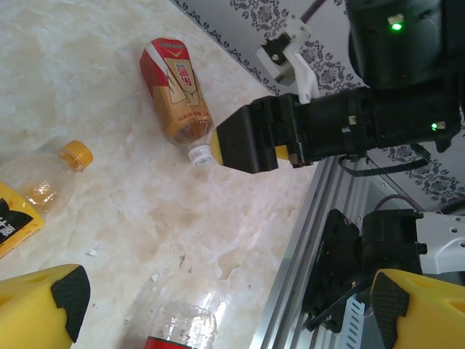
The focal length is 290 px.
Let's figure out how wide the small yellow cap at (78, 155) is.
approx. 2.9 cm
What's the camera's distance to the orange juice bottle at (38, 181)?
approx. 26.6 cm
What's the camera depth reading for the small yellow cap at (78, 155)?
approx. 29.2 cm
